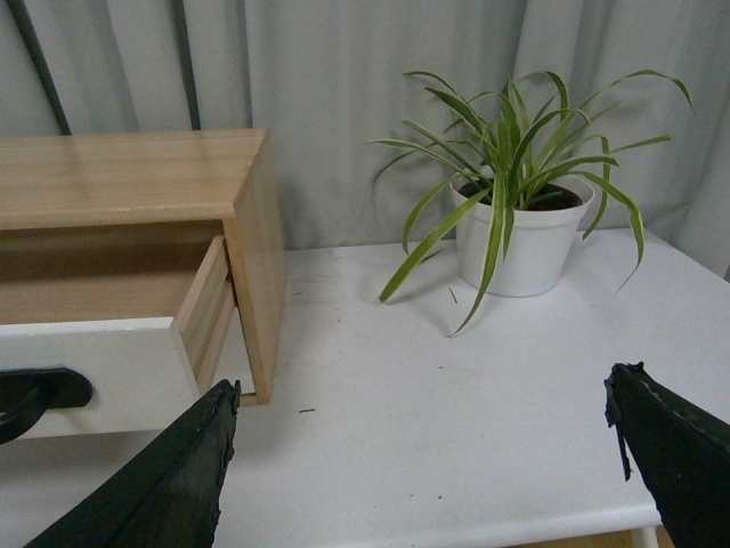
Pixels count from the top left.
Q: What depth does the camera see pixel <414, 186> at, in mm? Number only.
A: 682
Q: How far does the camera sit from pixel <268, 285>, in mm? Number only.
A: 481
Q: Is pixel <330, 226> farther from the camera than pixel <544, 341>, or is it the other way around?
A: pixel <330, 226>
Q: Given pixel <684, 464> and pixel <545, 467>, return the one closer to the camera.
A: pixel <684, 464>
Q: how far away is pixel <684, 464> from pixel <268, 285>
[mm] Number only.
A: 434
